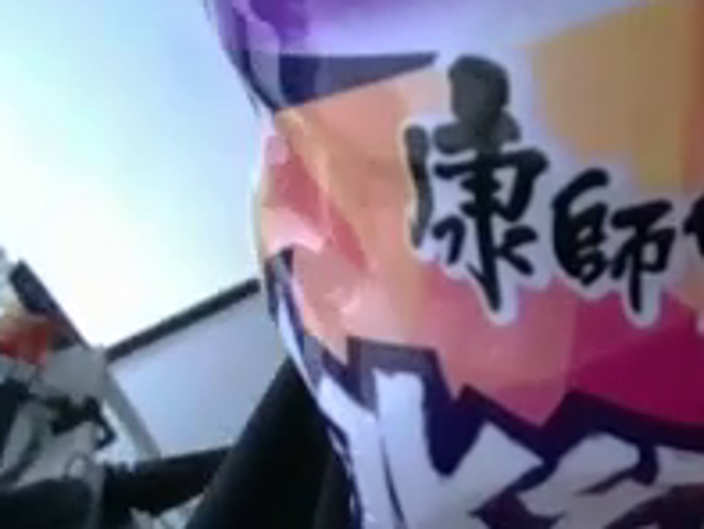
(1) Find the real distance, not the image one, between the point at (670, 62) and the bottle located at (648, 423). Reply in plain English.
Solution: Going straight from the point at (670, 62) to the bottle located at (648, 423) covers 0.024 meters.
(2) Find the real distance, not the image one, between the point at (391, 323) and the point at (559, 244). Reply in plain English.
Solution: Going straight from the point at (391, 323) to the point at (559, 244) covers 0.013 meters.
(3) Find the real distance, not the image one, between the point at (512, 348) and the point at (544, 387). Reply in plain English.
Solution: Going straight from the point at (512, 348) to the point at (544, 387) covers 0.003 meters.
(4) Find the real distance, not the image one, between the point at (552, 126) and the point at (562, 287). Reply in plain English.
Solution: Going straight from the point at (552, 126) to the point at (562, 287) covers 0.010 meters.
